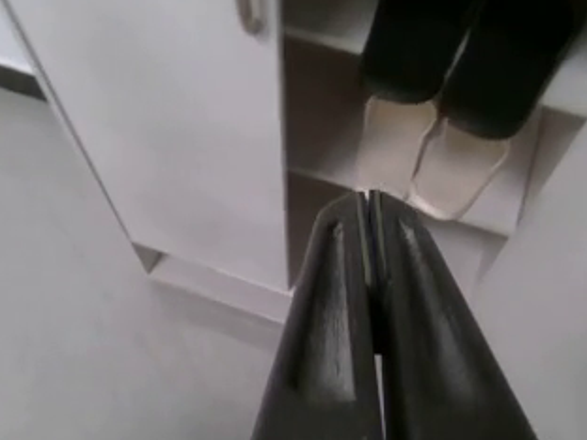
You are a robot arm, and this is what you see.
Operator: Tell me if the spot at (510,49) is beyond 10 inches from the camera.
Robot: yes
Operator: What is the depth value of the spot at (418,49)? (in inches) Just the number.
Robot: 22.1
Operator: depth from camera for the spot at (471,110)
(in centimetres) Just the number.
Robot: 55.7
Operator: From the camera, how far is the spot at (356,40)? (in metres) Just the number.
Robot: 0.592
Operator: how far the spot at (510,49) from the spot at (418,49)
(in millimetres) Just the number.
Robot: 81
